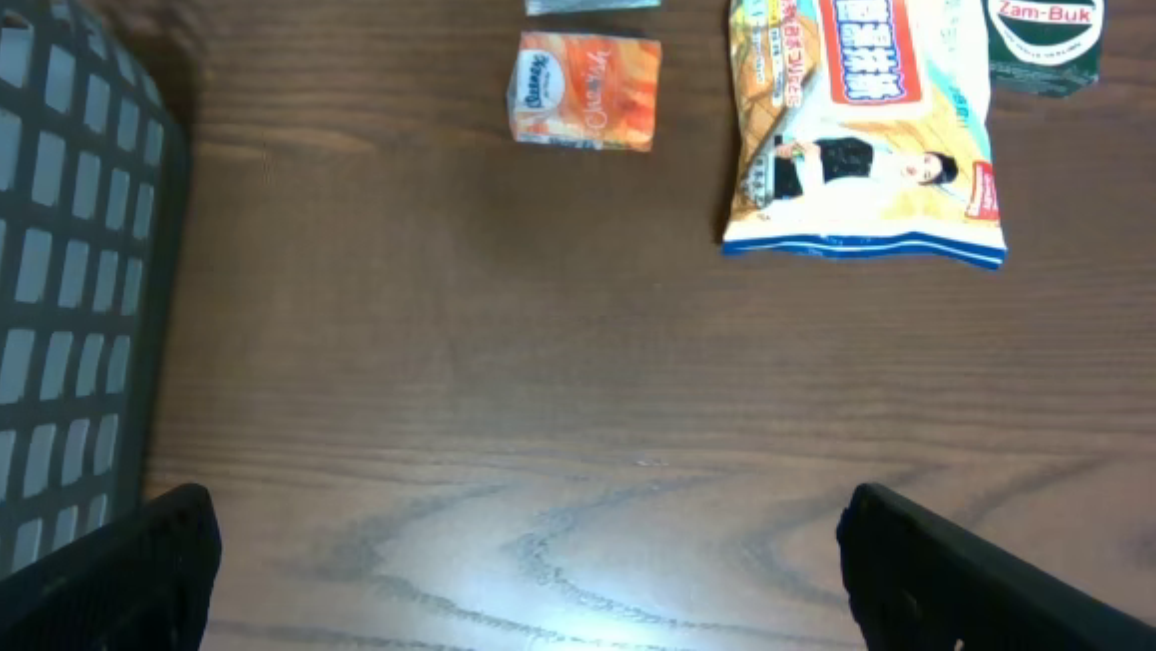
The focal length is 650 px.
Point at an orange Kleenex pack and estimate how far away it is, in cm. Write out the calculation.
Position in the image: (585, 74)
Edges: (510, 85), (655, 97)
Apparent size = sqrt((655 - 510)^2 + (97 - 85)^2) = 145 px
Actual size: about 7.3 cm
Depth = focal length * actual size / apparent size = 650 * 7.3 / 145 = 32.7 cm
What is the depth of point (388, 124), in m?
0.355
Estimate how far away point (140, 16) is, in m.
0.369
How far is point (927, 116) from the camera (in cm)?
30.1
